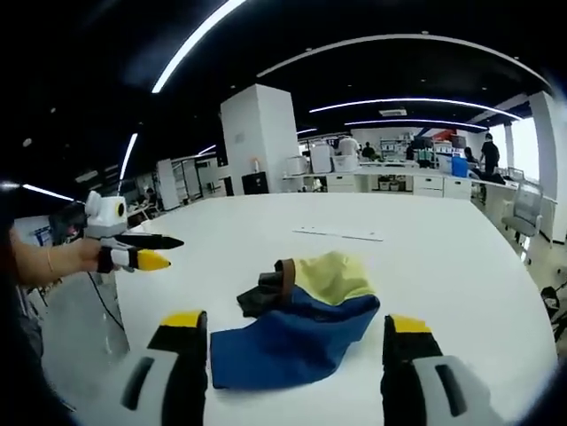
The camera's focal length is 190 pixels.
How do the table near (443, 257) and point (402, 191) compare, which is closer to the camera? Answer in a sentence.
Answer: The closer one is the table near (443, 257).
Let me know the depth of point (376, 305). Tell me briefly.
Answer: Somewhere near 202 millimeters.
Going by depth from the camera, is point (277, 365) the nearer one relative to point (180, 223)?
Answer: yes
